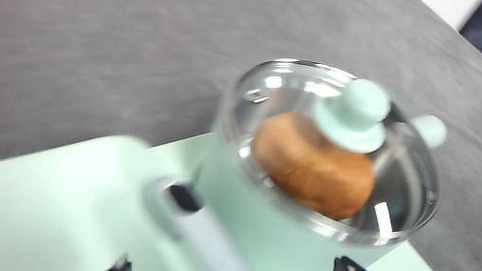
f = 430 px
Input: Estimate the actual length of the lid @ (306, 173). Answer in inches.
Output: Estimated 6.4 inches.
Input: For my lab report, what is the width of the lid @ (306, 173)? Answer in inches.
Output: The lid @ (306, 173): about 3.9 inches.
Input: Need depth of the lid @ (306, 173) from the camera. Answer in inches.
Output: 11.5 inches, roughly.
